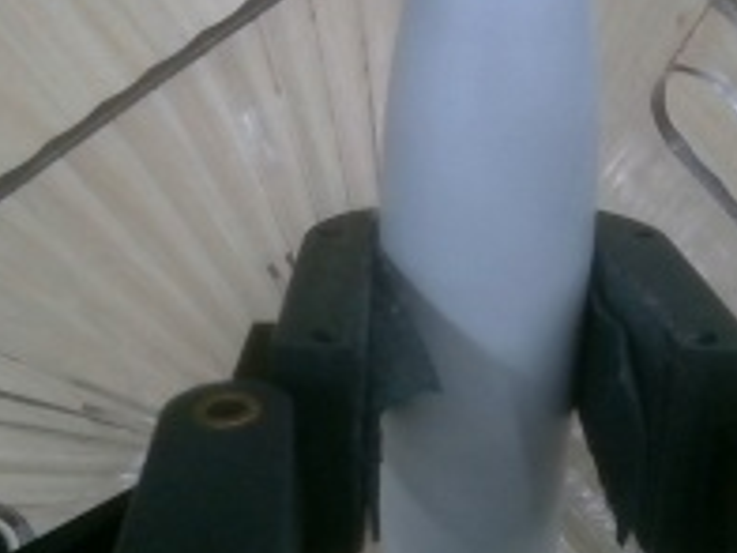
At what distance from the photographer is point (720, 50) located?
204 mm

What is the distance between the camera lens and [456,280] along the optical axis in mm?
86

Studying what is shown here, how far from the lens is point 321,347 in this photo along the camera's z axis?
7.3cm

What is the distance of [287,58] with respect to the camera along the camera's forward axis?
0.675 feet

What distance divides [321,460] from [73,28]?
0.17m

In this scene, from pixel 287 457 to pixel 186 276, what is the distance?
0.13 meters

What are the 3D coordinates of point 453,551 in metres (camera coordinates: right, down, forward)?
(0.011, 0.034, 0.104)

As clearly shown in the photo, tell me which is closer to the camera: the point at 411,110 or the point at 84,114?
the point at 411,110

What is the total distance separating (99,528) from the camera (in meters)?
0.07

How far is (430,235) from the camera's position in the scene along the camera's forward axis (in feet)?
0.28

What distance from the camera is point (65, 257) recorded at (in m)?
0.19

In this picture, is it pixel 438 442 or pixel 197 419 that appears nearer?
pixel 197 419

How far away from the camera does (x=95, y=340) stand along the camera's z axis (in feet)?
0.62

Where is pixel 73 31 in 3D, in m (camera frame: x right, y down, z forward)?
(-0.076, -0.063, 0.209)

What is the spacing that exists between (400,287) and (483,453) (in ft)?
0.07

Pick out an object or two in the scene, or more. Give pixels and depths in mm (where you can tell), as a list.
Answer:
- clear plastic holder (171, 205)
- white toothbrush handle (483, 148): 79 mm

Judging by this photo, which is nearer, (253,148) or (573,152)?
(573,152)

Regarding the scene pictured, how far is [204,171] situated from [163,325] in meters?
0.04
